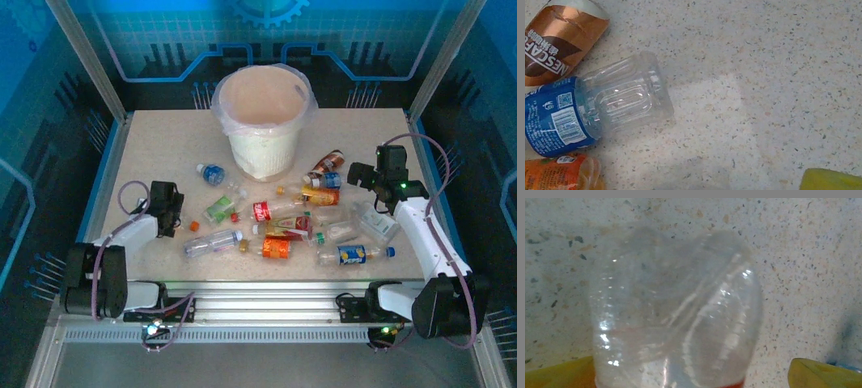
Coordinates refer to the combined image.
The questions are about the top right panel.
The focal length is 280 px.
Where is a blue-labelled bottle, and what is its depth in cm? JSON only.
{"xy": [581, 108], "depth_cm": 22.1}
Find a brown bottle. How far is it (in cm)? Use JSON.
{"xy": [545, 52], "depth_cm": 24.7}
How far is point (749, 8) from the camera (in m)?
0.298
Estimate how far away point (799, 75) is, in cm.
27.1
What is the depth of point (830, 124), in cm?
25.5
